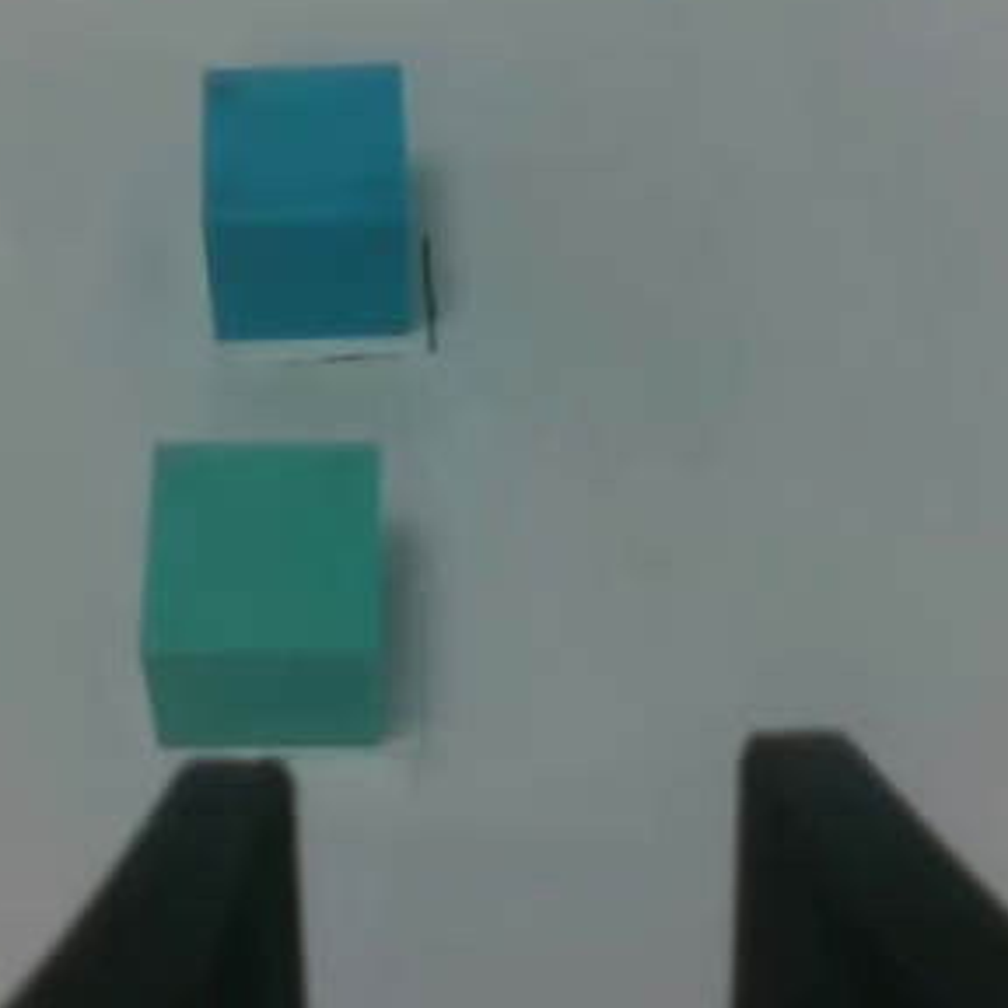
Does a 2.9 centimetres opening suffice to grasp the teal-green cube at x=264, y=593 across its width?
no
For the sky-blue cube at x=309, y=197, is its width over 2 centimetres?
yes
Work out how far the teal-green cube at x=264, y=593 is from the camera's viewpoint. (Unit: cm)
36.1 centimetres
